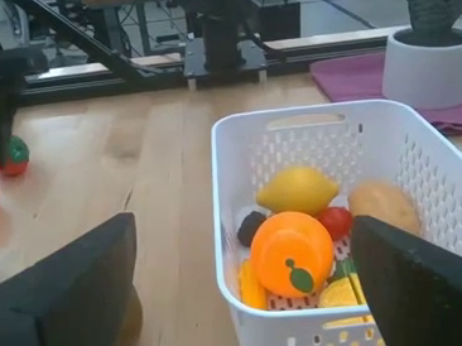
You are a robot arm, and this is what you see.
In this image, how far are the gripper's fingertips from the green leaf at pixel 302,280 (centimeters)? Leave out the unit.
Answer:
15.8
